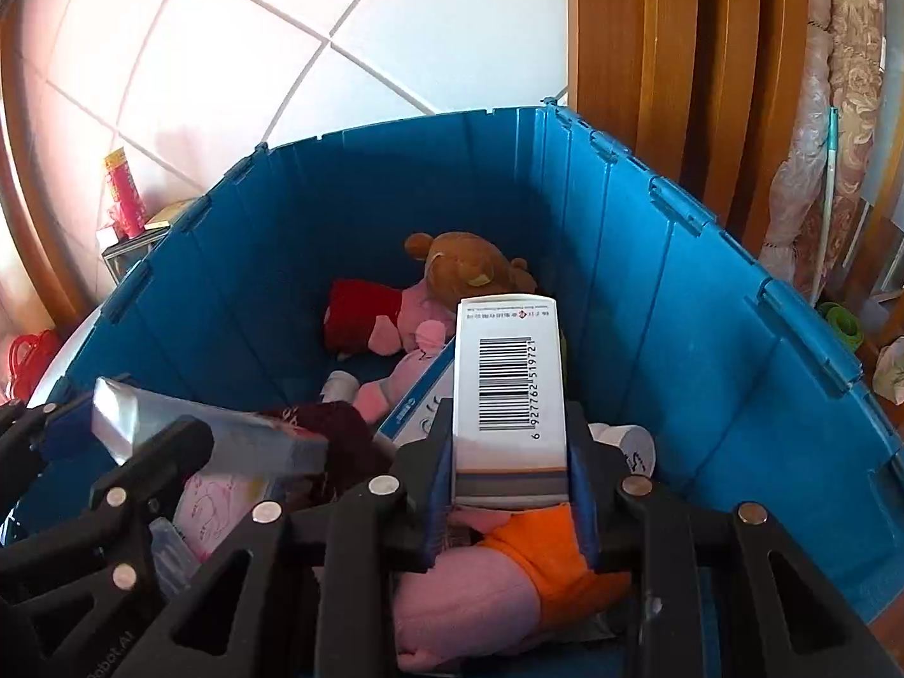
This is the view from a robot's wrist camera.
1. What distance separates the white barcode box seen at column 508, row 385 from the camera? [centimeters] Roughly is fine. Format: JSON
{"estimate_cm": 10}
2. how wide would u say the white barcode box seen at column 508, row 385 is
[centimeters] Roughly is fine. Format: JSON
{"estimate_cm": 3}
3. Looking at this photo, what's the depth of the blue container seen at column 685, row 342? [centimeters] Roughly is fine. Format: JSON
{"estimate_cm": 21}
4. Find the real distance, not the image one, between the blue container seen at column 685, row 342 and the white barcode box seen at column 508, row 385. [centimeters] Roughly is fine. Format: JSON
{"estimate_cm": 15}
